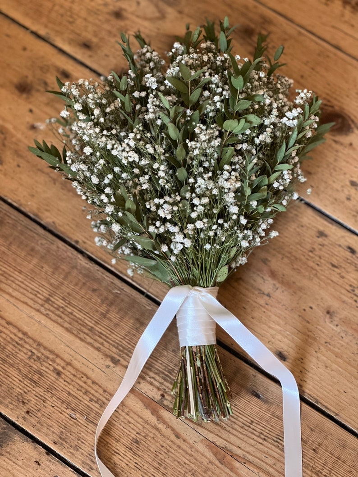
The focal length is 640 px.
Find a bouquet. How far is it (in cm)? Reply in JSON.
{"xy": [187, 172], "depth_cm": 70.7}
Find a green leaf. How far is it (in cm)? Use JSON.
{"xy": [52, 161], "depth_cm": 69.9}
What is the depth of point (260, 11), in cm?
88.6
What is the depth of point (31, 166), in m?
0.836
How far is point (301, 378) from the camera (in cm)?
78.1
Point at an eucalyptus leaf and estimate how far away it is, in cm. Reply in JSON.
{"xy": [139, 260], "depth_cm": 70.8}
